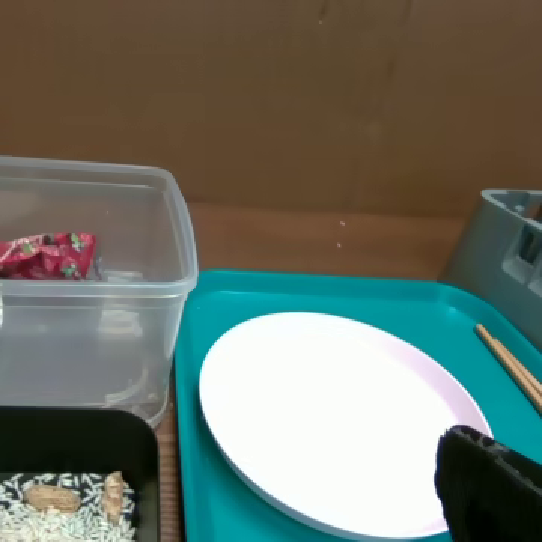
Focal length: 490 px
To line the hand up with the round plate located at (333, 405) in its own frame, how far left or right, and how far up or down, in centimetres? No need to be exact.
right 9 centimetres / down 15 centimetres
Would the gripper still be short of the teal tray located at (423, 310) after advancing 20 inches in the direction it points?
no
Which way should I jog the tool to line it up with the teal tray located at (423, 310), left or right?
right
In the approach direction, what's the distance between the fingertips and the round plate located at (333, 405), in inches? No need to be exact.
about 7 inches
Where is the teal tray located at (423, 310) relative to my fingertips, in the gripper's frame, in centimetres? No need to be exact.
right 21 centimetres / down 16 centimetres / forward 33 centimetres
